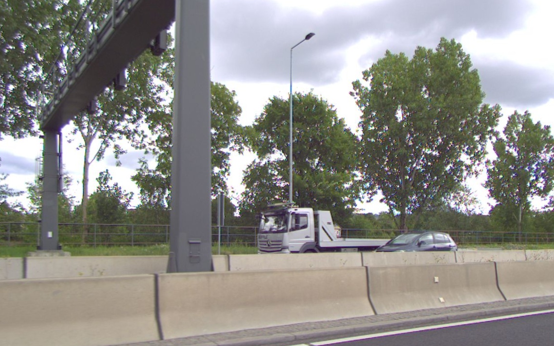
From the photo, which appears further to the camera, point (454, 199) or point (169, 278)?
point (454, 199)

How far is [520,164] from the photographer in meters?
53.5

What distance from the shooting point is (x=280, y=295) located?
670 centimetres

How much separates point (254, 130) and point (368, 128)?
16529 millimetres

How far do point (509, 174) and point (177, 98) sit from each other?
5516cm

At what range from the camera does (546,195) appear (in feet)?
205

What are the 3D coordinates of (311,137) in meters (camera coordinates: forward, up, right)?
(34.32, 2.39, 2.41)

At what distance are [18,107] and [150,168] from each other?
1151 cm

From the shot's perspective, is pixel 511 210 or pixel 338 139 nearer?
pixel 338 139

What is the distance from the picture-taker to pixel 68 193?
98.6 ft

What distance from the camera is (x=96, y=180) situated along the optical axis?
1164 inches

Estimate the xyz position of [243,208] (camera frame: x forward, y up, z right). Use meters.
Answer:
(36.42, -2.66, -2.58)

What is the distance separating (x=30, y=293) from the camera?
4.95 m

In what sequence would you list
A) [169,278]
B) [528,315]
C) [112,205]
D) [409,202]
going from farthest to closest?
[409,202]
[112,205]
[528,315]
[169,278]

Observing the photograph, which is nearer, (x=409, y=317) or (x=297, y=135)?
(x=409, y=317)

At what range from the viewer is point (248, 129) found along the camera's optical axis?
103 ft

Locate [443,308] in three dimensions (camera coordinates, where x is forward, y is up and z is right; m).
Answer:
(7.72, -2.14, 2.73)

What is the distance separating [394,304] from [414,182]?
37390mm

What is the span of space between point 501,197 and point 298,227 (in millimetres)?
44782

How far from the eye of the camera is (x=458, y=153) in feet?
149

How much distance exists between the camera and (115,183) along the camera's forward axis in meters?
30.2

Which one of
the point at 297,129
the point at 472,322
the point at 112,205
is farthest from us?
the point at 297,129

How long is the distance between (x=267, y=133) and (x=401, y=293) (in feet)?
98.4
